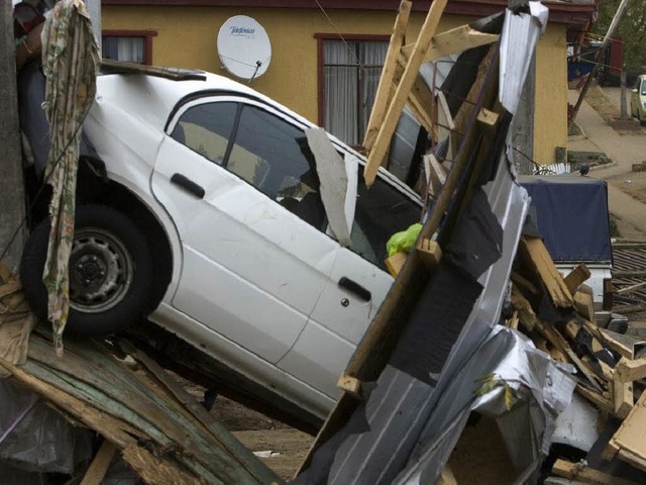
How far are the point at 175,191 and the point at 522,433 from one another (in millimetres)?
2221

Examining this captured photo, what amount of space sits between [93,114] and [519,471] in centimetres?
288

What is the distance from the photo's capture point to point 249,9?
17.5 metres

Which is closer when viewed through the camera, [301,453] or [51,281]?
[51,281]

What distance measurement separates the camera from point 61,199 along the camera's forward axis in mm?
5309

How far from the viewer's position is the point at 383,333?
5.23 m

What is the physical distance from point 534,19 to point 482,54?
3.18 feet

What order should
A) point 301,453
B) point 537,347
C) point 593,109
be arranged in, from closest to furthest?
1. point 537,347
2. point 301,453
3. point 593,109

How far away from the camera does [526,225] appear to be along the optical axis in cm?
678

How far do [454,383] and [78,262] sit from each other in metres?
2.04

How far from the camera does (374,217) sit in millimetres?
6238

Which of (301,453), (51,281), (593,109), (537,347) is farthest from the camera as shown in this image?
(593,109)

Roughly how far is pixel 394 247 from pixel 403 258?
24 centimetres

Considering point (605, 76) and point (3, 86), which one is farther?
point (605, 76)

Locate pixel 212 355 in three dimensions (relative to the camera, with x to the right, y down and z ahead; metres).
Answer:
(-0.62, 0.63, 6.02)

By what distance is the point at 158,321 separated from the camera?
5887 millimetres

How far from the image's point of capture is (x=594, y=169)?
28859mm

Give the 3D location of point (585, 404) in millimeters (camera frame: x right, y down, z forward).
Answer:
(1455, 897, 5906)

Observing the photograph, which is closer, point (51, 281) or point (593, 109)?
point (51, 281)

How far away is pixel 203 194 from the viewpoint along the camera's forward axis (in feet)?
19.0

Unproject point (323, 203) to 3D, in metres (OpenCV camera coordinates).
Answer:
(0.00, -0.22, 6.04)

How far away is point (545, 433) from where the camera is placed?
16.6ft

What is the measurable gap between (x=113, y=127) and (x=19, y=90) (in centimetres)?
63
